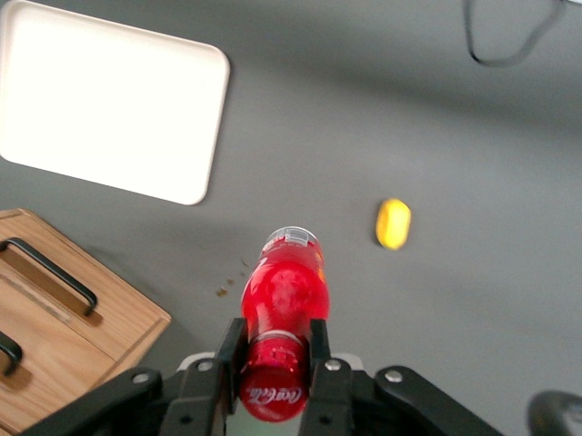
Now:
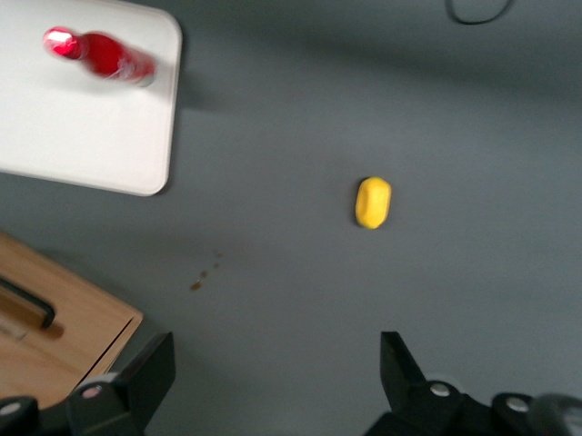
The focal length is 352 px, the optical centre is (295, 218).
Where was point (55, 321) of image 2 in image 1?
[95, 311]
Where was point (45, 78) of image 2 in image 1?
[110, 98]
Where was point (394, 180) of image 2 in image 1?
[413, 204]
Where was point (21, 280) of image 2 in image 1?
[69, 272]
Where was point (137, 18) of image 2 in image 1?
[193, 51]
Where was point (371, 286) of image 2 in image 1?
[388, 305]
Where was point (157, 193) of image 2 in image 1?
[197, 203]
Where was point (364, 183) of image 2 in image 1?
[385, 204]
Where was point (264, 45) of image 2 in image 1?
[300, 77]
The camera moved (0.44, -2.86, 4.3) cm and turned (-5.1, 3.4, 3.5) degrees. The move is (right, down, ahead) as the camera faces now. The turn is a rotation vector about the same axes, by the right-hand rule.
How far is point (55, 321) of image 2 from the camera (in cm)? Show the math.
In image 1: (95, 311)
Lens distortion: small
Corrected for the turn = (95, 311) rotated by (5.1, -3.4, -3.5) degrees = (76, 294)
Shift in y = 294 - 321 = -27 px
Pixels from centre = 294 - 218 = 76 px
Depth = (focal length * move down - pixels from centre * move ahead) / shift = (352 * (-2.86) - 76 * 4.3) / (-27) = (-1006.72 - 326.8) / (-27) = -1333.52 / (-27) = 49.4 cm
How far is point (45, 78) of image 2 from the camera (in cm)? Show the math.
In image 1: (110, 98)
Lens distortion: small
Corrected for the turn = (110, 98) rotated by (5.1, -3.4, -3.5) degrees = (67, 70)
Shift in x = 67 - 45 = 22 px
Pixels from centre = 67 - 295 = -228 px
Depth = (focal length * move right - pixels from centre * move ahead) / shift = (352 * 0.44 - (-228) * 4.3) / 22 = (154.88 - (-980.4)) / 22 = 1135.28 / 22 = 51.6 cm
